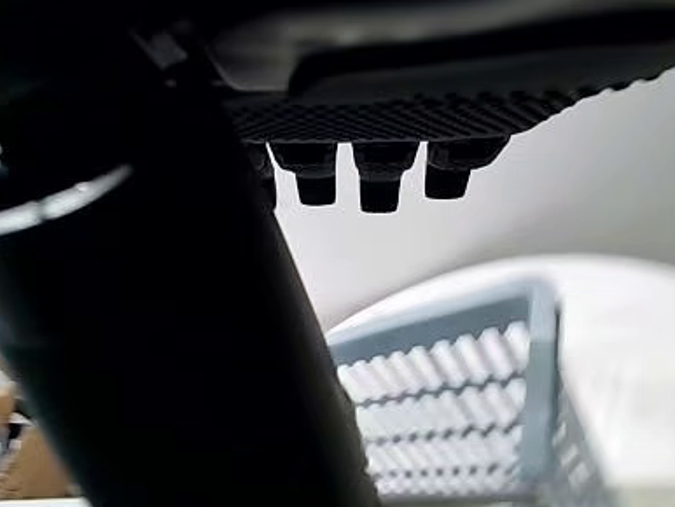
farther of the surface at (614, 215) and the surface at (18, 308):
the surface at (614, 215)
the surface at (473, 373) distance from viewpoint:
320 millimeters
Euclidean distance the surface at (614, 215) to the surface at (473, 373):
368 millimeters
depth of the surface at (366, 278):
709 millimeters
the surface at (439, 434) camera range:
354 millimeters
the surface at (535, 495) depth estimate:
209 millimeters
